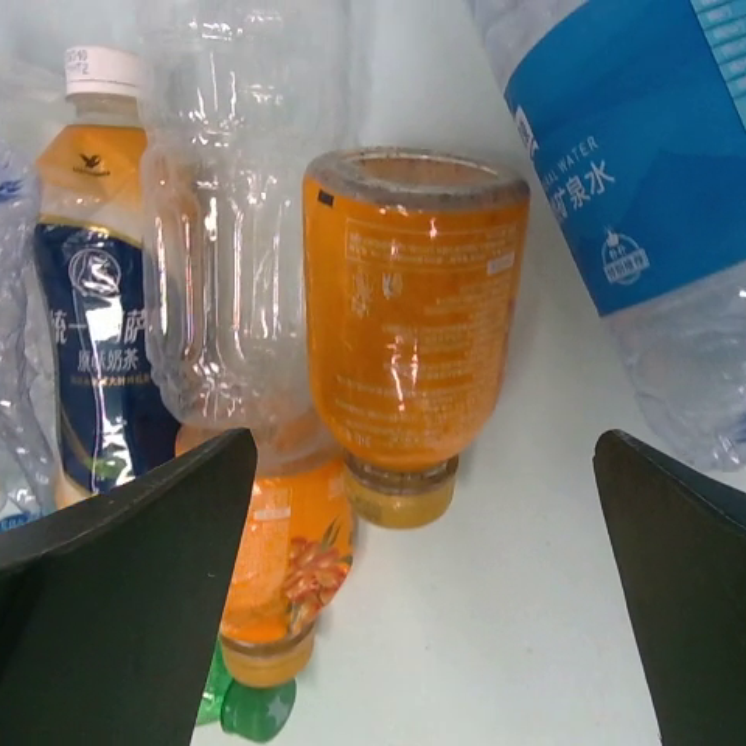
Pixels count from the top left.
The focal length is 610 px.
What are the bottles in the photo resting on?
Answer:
A white surface
Could you tell me the width of the orange bottle seen at [414, 319] (centimetres)? Roughly is fine.
Answer:
approximately 6 centimetres
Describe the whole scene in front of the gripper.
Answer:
Several plastic drink bottles lie on a white surface, most of them crowded together on the left and in the middle, with a large water bottle at the upper right. They include clear ones, ones with orange labels and a milk tea bottle with a white cap. Two dark gripper fingers reach in from the lower left and lower right.
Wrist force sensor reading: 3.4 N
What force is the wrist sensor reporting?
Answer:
The wrist sensor is reporting a force of 3.4 N.
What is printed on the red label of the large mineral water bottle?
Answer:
The large mineral water bottle's label is blue, not red, and it has white Chinese and English text on it.
